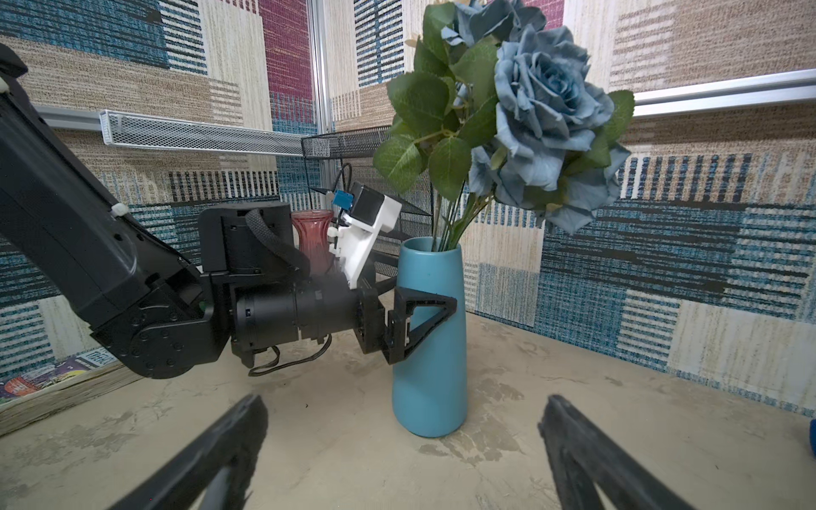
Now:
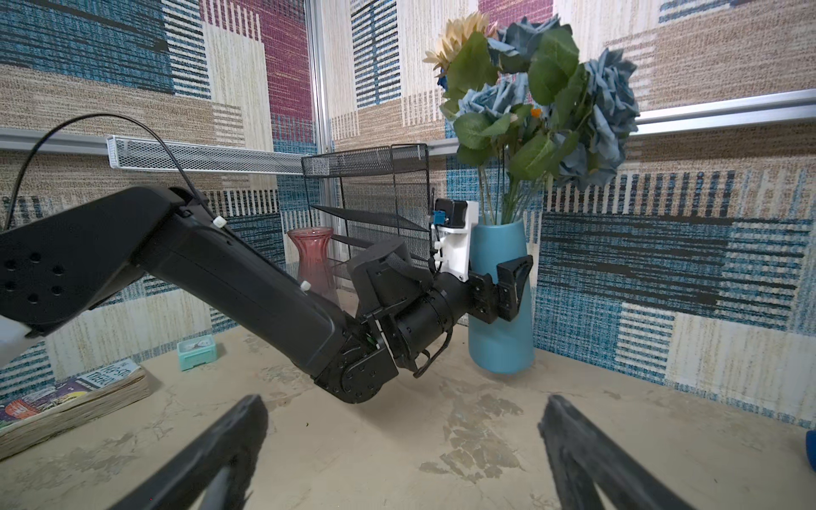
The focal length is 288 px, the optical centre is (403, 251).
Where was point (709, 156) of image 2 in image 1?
[725, 138]
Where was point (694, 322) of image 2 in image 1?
[699, 310]
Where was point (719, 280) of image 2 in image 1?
[728, 268]
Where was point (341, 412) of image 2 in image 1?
[340, 394]
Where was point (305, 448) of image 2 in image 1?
[304, 429]
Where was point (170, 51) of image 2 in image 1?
[163, 22]
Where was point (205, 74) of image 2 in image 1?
[201, 48]
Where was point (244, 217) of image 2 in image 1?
[243, 199]
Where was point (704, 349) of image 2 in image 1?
[708, 337]
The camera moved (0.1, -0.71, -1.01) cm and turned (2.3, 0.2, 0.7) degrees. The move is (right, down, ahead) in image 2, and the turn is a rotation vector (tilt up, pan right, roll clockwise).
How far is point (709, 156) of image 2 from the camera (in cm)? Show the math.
Same point in image 1: (725, 138)
Lens distortion: small
With the camera's turn undone = (725, 138) rotated by (-2.3, -0.2, -0.7) degrees = (717, 148)
Parallax in x = 717 - 709 = 8 px, too small to triangulate
Depth by eye ≈ 41.0 cm
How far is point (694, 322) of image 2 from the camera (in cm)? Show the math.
Same point in image 1: (699, 310)
Lens distortion: small
With the camera's turn undone = (699, 310) rotated by (-2.3, -0.2, -0.7) degrees = (700, 318)
Parallax in x = 700 - 694 = 6 px, too small to triangulate
Depth by eye ≈ 45.0 cm
